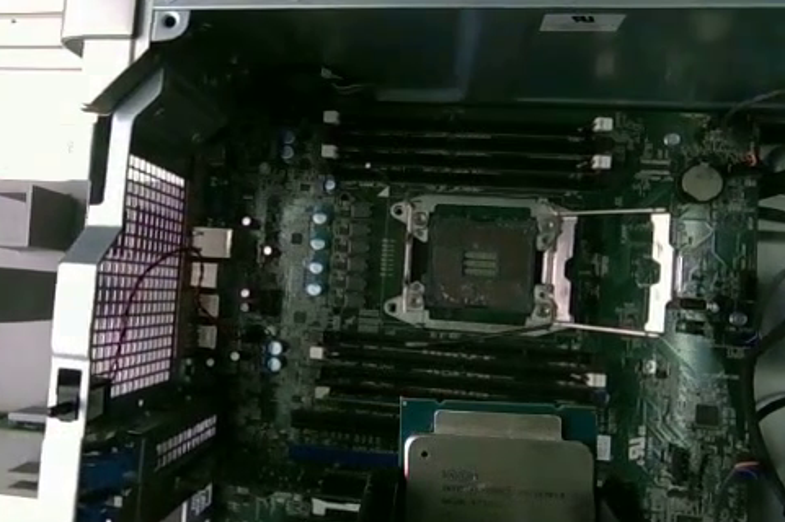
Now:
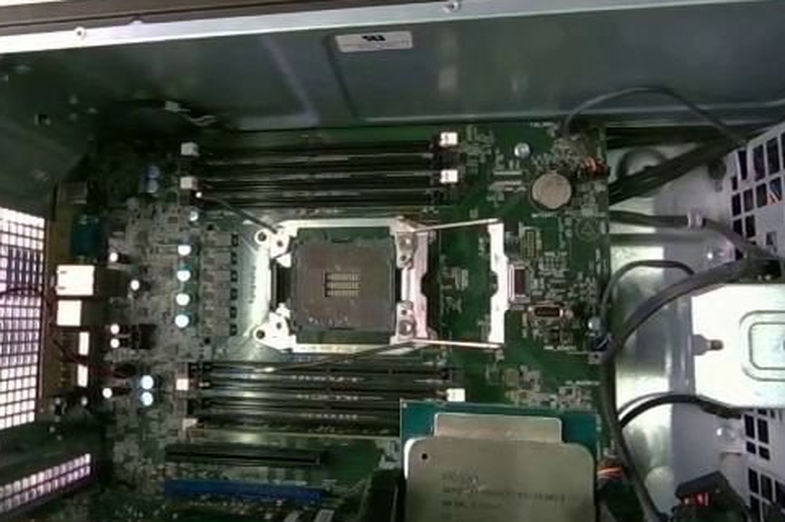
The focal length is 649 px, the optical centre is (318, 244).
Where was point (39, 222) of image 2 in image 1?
[181, 182]
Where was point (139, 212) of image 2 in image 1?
[270, 178]
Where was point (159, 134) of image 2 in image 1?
[296, 100]
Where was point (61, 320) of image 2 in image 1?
[194, 281]
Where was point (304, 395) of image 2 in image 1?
[435, 370]
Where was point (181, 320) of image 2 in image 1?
[314, 289]
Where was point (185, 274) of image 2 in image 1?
[319, 243]
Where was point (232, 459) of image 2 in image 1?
[357, 428]
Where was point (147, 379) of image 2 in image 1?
[275, 345]
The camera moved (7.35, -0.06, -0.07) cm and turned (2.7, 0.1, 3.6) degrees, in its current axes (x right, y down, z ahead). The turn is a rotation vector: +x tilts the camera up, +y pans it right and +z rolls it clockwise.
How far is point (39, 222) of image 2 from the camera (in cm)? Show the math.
Same point in image 1: (181, 182)
Lens distortion: small
Without the rotation = (181, 182) rotated by (-2.7, -0.1, -3.6) degrees = (178, 221)
Shift in x = 178 - 39 = 139 px
Pixels from centre = 178 - 318 = -140 px
Depth = (focal length * move right - pixels from centre * move ahead) / shift = (649 * 7.35 - (-140) * (-0.07)) / 139 = (4770.15 - 9.8) / 139 = 4760.35 / 139 = 34.2 cm
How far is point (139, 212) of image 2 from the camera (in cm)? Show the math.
Same point in image 1: (270, 178)
Lens distortion: small
Without the rotation = (270, 178) rotated by (-2.7, -0.1, -3.6) degrees = (266, 212)
Shift in x = 266 - 139 = 127 px
Pixels from centre = 266 - 318 = -52 px
Depth = (focal length * move right - pixels from centre * move ahead) / shift = (649 * 7.35 - (-52) * (-0.07)) / 127 = (4770.15 - 3.64) / 127 = 4766.51 / 127 = 37.5 cm
